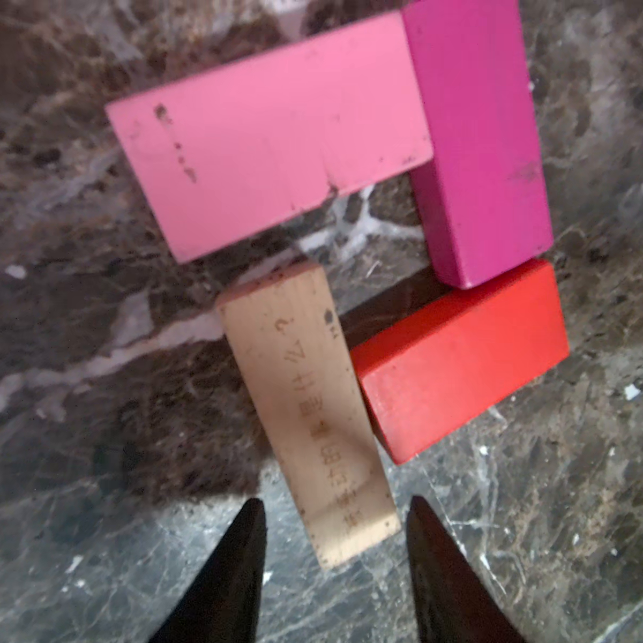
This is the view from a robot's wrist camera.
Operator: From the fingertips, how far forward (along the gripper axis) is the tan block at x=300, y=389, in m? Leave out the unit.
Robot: 0.006
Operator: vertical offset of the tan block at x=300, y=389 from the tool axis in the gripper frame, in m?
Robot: 0.034 up
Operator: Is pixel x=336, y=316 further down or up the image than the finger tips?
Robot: up
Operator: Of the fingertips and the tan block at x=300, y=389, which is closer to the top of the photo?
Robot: the tan block at x=300, y=389
